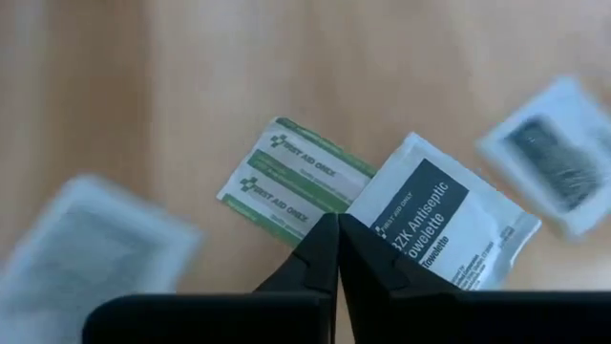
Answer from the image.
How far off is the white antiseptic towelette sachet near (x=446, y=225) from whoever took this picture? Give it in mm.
The white antiseptic towelette sachet near (x=446, y=225) sits about 110 millimetres away.
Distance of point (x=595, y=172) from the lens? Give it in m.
Around 0.118 metres.
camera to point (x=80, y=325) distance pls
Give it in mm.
About 93 millimetres from the camera.
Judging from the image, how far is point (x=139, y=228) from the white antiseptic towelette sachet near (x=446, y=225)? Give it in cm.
~10.5 centimetres
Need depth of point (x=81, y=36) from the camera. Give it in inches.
I'd say 4.6 inches.
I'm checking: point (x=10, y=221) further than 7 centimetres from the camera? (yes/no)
yes
